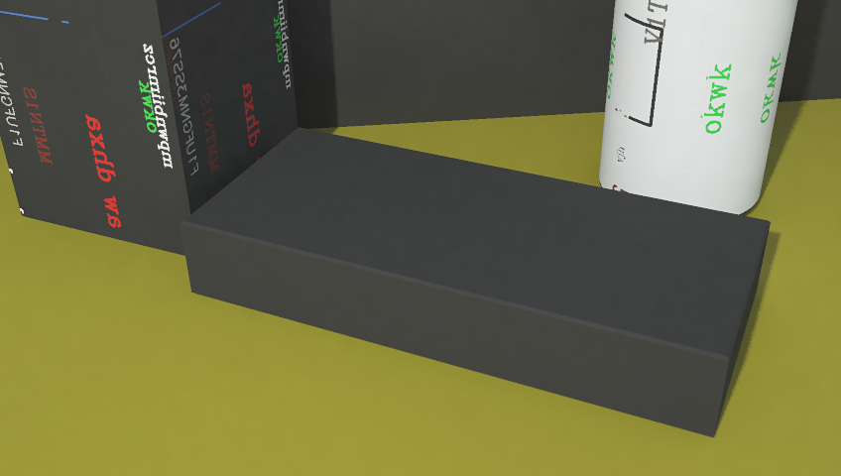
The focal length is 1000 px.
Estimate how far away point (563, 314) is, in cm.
24.3
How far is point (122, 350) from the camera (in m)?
0.274
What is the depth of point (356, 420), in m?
0.249
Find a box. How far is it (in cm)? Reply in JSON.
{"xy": [490, 271], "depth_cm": 25.9}
